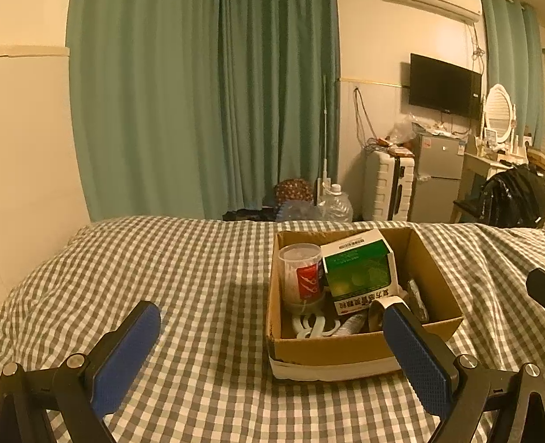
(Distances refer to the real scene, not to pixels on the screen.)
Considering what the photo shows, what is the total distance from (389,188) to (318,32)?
1.36m

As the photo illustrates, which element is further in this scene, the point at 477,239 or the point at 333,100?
the point at 333,100

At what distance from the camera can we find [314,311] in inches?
14.03

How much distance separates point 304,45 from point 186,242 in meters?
2.01

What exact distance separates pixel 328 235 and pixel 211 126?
5.384ft

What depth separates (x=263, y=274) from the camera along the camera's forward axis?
440 mm

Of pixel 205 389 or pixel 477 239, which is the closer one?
pixel 205 389

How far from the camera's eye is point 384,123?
6.289ft

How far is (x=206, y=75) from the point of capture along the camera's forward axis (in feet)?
5.31

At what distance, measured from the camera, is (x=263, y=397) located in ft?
0.85

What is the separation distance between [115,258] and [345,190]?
78.36 inches

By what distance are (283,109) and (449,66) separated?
1.47 m

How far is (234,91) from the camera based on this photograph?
197.6 centimetres

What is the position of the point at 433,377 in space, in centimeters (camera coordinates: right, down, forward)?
(5.0, 4.8, 6.2)

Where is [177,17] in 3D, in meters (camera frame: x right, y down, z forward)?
(-0.496, -1.074, 1.058)

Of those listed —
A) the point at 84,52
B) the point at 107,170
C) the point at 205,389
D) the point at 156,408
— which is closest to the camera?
the point at 156,408

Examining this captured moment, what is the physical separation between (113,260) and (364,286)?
1.387ft

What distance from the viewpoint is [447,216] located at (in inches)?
68.49

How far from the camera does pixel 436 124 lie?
1.83 metres

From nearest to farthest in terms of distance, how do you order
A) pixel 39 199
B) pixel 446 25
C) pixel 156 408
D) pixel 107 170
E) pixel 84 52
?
pixel 156 408 → pixel 39 199 → pixel 84 52 → pixel 107 170 → pixel 446 25

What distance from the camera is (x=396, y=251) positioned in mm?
392

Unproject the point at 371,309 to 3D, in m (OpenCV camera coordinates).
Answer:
(0.127, 0.111, 0.316)
